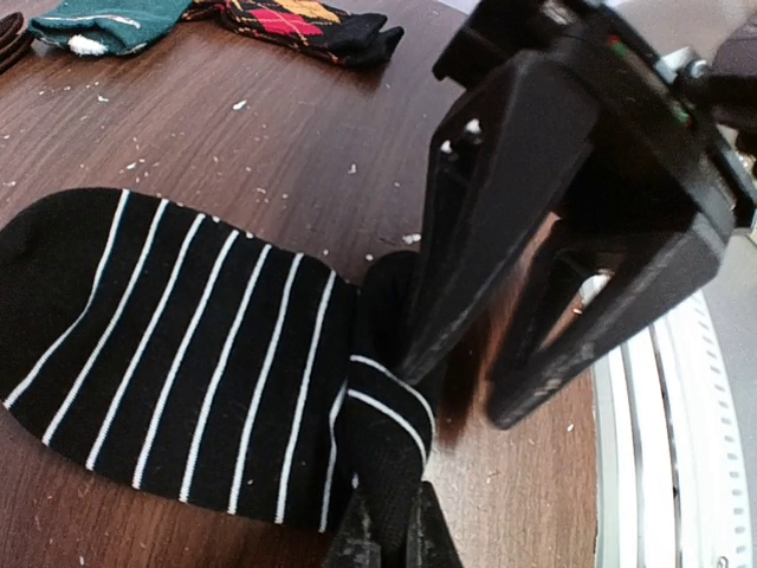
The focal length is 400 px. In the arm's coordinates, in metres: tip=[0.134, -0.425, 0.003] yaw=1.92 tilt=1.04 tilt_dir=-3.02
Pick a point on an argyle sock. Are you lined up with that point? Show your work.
Argyle sock: at (329, 34)
Where the gripper would land if lowered straight down: (383, 499)
Offset right in the picture ≈ -0.044 m
Offset up in the picture ≈ 0.239 m
Picture right, in the arm's axes = (cos(yaw), sin(yaw)) = (cos(1.92), sin(1.92)) = (-0.342, 0.940)
Picture up, in the arm's axes = (-sin(yaw), cos(yaw)) = (-0.940, -0.342)
Move = offset right × picture right + offset up × picture up = -0.044 × (-0.342, 0.940) + 0.239 × (-0.940, -0.342) = (-0.210, -0.123) m
Goal = tip + move = (0.134, -0.425) + (-0.210, -0.123) = (-0.076, -0.548) m
Distance to move = √((-0.210)² + (-0.123)²) = 0.243 m
Lined up (within 0.02 m)? 0.243 ≥ 0.02, so no
